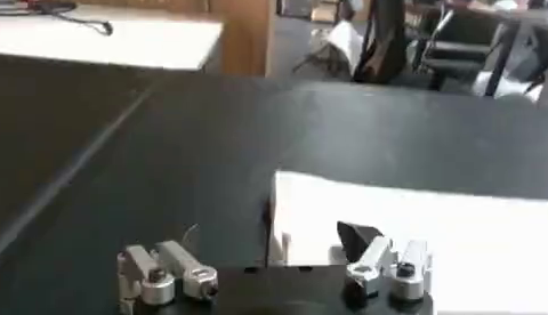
Of the point at (x=365, y=153) and the point at (x=110, y=98), the camera is closer to the point at (x=365, y=153).
The point at (x=83, y=307) appears at a camera distance of 21cm.
The distance between the lens and the point at (x=180, y=82) is 54cm.
